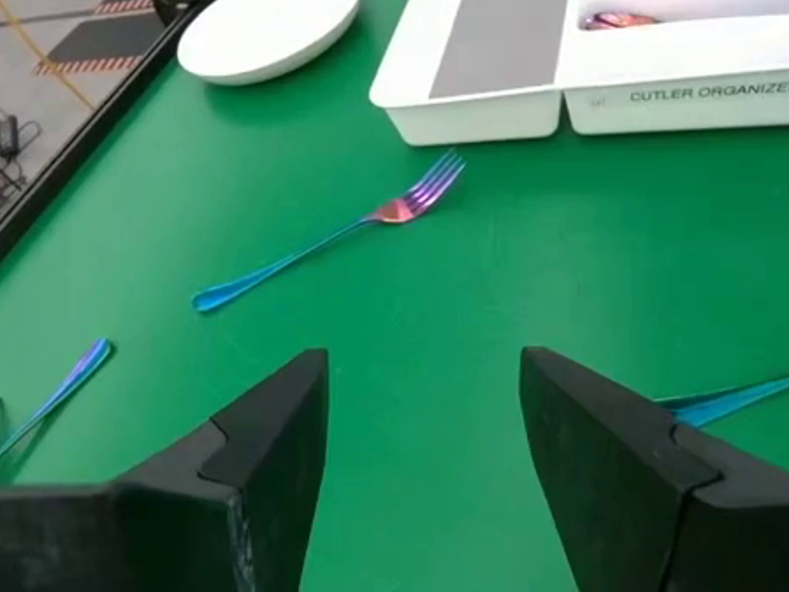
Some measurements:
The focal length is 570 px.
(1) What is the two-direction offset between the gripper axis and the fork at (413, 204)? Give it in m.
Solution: Right by 0.013 m; down by 0.026 m.
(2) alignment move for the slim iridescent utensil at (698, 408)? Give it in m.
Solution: Right by 0.134 m; down by 0.084 m.
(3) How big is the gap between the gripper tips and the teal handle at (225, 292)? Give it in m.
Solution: 0.304 m.
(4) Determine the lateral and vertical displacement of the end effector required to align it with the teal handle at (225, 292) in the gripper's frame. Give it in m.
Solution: Left by 0.115 m; down by 0.084 m.
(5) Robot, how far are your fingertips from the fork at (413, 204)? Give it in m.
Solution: 0.286 m.
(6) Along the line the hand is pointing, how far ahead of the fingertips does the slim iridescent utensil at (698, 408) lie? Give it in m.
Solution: 0.124 m.
